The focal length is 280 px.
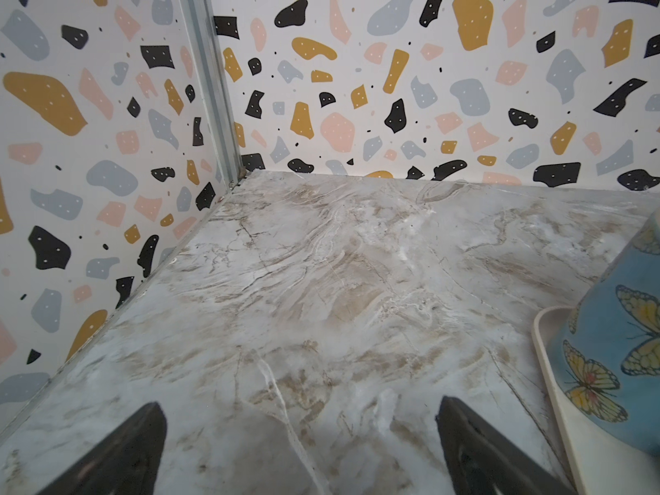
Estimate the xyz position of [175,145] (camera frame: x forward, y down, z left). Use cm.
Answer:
(38.8, -13.8, 22.5)

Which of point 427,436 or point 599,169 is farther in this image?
point 599,169

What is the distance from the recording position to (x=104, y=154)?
28.6cm

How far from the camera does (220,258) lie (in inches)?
12.13

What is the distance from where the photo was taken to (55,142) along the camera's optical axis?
0.241 m

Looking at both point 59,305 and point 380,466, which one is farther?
point 59,305

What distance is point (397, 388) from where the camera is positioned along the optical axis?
19.9cm

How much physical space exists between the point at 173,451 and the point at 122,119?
32.9 cm

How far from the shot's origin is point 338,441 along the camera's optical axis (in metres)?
0.172

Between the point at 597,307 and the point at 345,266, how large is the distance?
0.605 ft

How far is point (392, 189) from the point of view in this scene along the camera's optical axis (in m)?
0.426

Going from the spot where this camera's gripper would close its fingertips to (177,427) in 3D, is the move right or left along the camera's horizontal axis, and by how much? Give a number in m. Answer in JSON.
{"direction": "left", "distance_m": 0.094}

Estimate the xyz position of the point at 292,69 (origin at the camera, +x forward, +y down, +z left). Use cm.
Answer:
(42.2, -25.0, 5.8)

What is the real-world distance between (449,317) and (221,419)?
19.7cm

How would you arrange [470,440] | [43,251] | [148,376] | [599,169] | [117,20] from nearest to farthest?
[470,440] < [148,376] < [43,251] < [117,20] < [599,169]

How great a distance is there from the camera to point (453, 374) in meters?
0.208

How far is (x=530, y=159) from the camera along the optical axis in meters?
0.448

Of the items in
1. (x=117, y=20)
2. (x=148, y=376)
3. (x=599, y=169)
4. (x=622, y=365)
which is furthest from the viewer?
(x=599, y=169)

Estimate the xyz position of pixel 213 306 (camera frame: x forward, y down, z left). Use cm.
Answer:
(25.4, 5.4, 11.2)

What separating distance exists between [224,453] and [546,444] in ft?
0.640

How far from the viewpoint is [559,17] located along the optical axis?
36.0 cm

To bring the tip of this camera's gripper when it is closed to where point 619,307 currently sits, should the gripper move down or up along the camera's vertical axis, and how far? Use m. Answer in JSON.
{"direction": "up", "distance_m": 0.024}

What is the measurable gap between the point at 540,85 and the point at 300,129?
0.329 meters

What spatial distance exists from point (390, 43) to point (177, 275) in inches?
15.36

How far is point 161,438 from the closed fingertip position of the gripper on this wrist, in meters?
0.048

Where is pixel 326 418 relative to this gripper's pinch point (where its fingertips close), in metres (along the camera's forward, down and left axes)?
(0.089, 0.053, -0.006)

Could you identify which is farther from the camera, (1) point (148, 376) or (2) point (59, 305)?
(2) point (59, 305)
